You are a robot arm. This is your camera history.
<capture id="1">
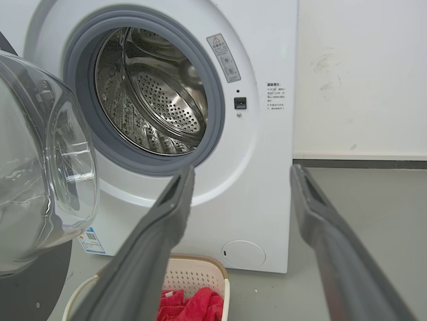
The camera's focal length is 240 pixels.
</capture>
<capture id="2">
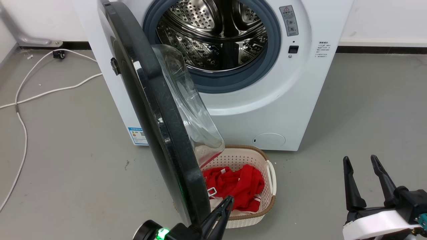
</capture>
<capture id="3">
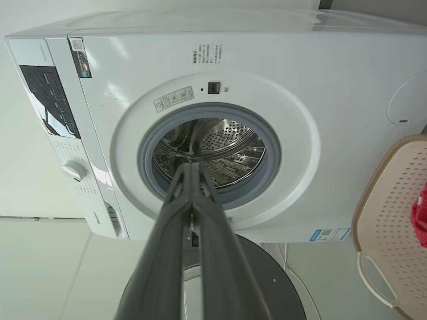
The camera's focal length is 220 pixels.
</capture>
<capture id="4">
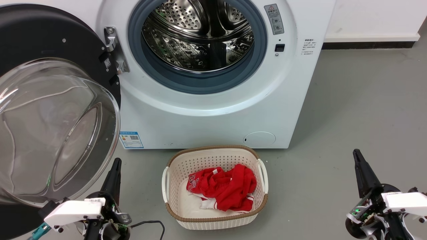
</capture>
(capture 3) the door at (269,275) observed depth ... 598 millimetres
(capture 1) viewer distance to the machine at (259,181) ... 505 millimetres
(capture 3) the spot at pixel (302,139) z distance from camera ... 510 millimetres
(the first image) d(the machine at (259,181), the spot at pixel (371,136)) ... 756 millimetres
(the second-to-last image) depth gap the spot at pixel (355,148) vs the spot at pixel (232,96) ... 81 millimetres
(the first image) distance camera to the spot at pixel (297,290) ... 624 millimetres
